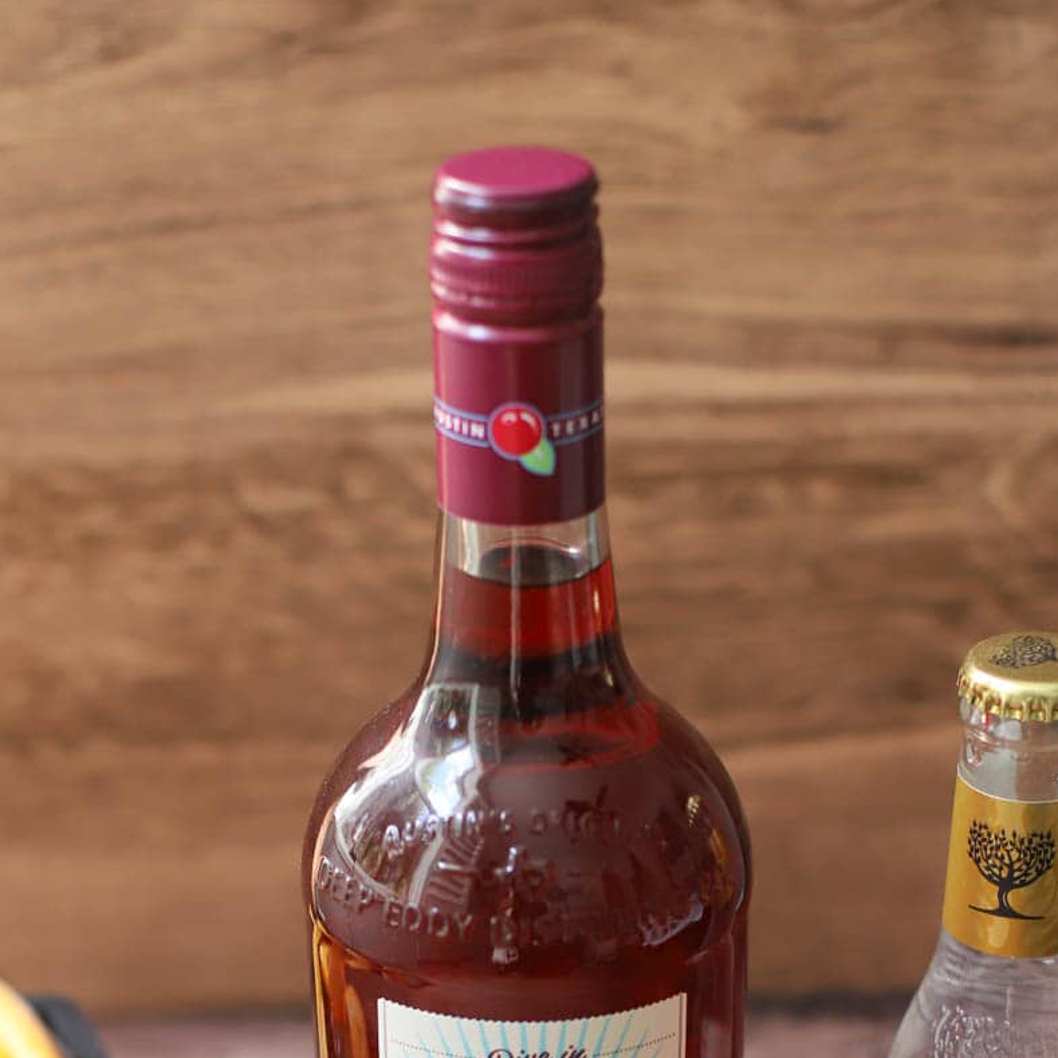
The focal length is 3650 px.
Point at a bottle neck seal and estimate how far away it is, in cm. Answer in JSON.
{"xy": [516, 338], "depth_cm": 68.2}
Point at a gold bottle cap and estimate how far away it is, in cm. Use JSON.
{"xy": [1034, 676], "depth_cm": 72.5}
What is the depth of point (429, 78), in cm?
91.3
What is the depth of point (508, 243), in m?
0.674
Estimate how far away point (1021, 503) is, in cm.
97.6
